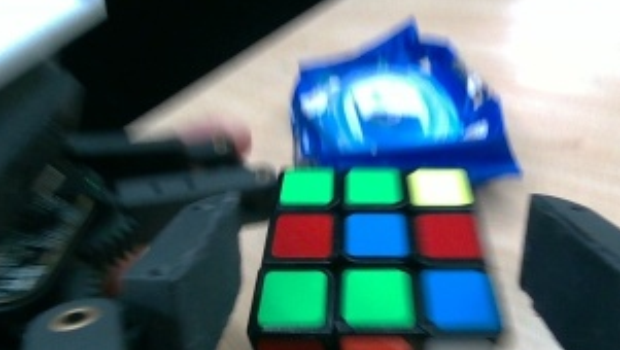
the surface at (301, 241) depth estimate: 0.099 m.
the surface at (345, 33) distance from viewpoint: 0.510 m.
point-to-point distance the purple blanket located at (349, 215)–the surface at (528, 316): Not in frame.
the cube located at (373, 258) z distance from camera: 0.094 m.
